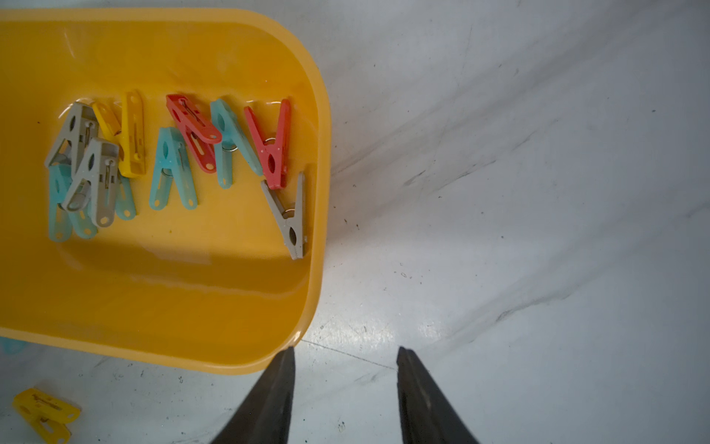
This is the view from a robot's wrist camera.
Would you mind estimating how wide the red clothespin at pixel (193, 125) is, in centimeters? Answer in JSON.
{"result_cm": 2.2}
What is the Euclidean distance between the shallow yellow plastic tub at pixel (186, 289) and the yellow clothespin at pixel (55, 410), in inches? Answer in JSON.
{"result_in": 6.6}
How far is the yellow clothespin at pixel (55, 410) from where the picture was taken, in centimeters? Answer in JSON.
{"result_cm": 21.6}
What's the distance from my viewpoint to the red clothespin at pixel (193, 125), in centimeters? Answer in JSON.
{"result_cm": 16.9}
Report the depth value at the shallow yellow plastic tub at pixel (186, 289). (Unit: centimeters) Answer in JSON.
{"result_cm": 19.2}
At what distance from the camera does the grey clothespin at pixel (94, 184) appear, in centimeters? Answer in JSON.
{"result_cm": 17.0}
